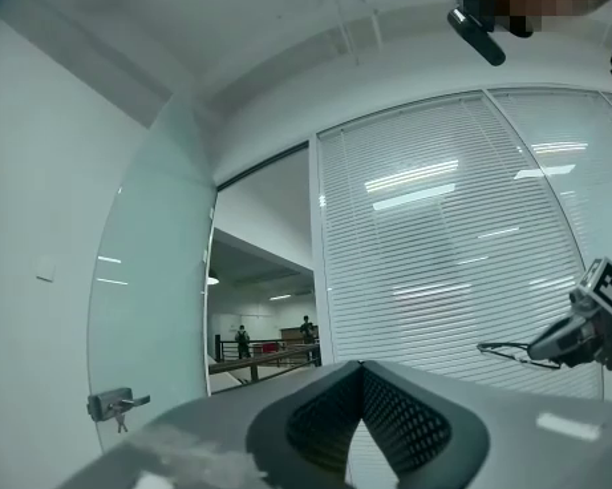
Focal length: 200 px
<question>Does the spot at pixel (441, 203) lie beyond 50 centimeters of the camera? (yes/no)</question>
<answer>yes</answer>
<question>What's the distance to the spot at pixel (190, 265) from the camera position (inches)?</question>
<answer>approximately 45.9 inches</answer>
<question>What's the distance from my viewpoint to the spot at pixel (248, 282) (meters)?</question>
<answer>approximately 4.474 meters</answer>
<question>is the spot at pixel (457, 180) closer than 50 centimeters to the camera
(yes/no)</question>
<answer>no</answer>
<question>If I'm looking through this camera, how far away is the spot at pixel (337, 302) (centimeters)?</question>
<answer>approximately 79.8 centimeters</answer>
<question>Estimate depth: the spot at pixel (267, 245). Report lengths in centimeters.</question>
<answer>approximately 233.9 centimeters</answer>
